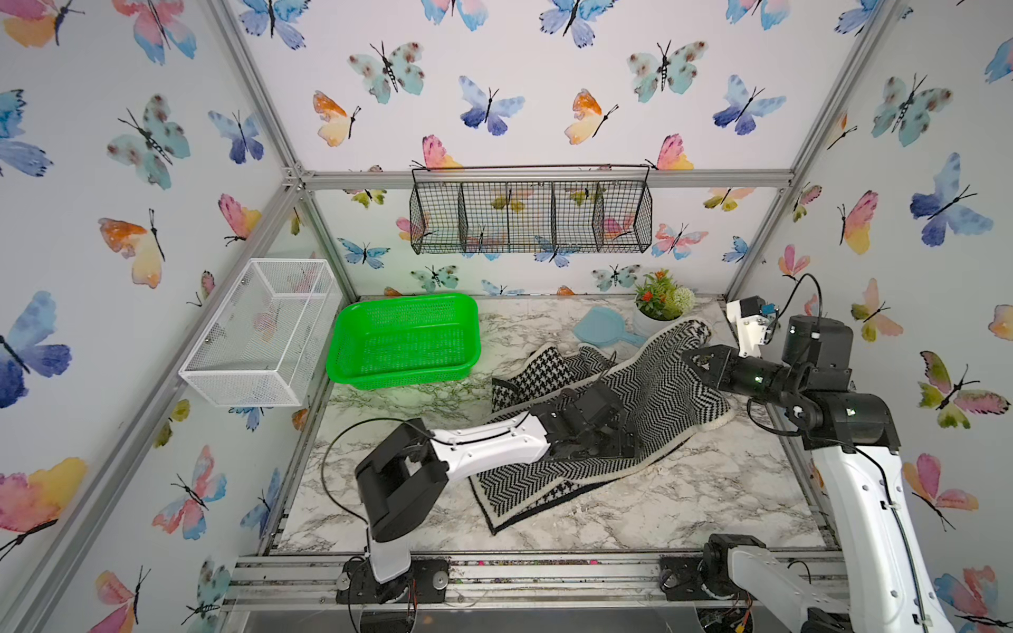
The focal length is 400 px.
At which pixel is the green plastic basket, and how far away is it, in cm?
(380, 342), 112.3 cm
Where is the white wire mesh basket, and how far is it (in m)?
(278, 317), 0.922 m
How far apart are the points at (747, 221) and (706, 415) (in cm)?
65.3
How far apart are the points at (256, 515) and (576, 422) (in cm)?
72.8
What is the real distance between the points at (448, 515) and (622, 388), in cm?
46.7
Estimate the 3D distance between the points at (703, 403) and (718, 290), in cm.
73.2
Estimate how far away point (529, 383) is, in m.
1.012
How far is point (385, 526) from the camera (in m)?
0.452
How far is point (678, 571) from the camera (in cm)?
75.9
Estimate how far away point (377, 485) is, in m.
0.488
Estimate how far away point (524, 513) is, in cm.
83.1
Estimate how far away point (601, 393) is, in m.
0.635
